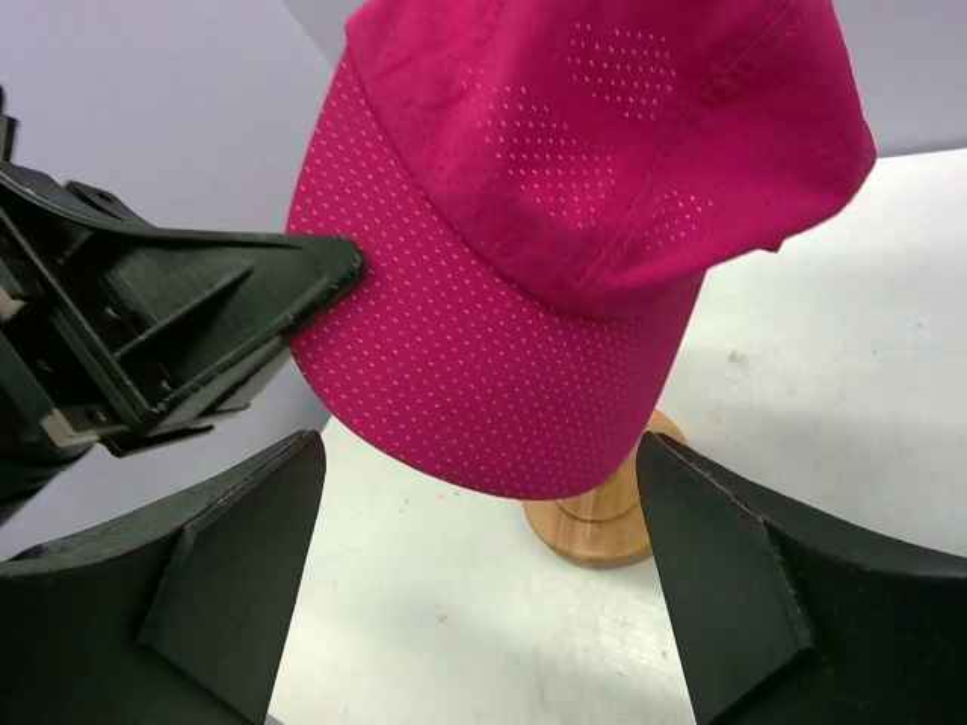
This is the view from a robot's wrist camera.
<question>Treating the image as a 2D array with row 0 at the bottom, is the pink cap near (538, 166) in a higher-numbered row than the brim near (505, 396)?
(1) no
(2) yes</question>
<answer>2</answer>
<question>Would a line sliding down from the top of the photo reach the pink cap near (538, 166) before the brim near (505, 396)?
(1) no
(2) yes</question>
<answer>2</answer>
